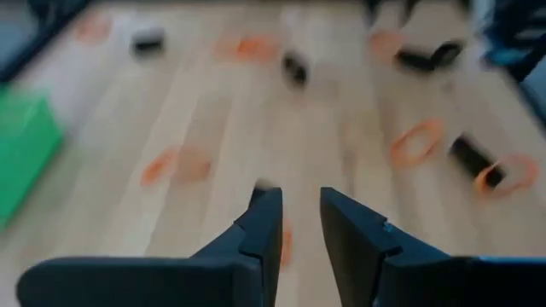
Describe the orange strip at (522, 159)'s position with the gripper's fingertips as the reference point: three values x, y, z in cm, camera axes x right, y down, z forward. Answer: (25.9, -1.6, 18.7)
